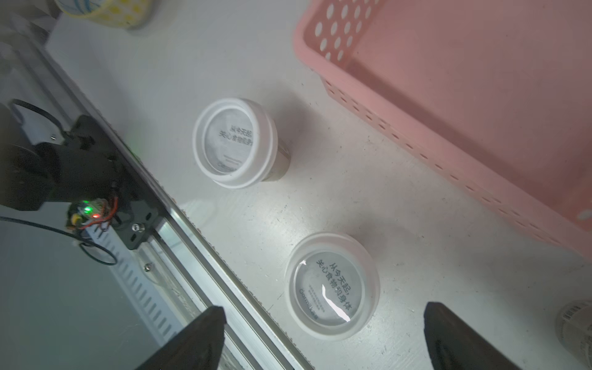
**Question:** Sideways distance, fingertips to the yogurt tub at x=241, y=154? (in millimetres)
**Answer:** 59 millimetres left, approximately.

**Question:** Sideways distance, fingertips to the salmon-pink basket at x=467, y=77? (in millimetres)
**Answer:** 142 millimetres right, approximately.

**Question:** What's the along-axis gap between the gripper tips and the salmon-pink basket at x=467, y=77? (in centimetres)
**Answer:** I'd say 15.9 centimetres.

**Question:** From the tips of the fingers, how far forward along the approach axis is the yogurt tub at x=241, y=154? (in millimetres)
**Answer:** It's 96 millimetres.

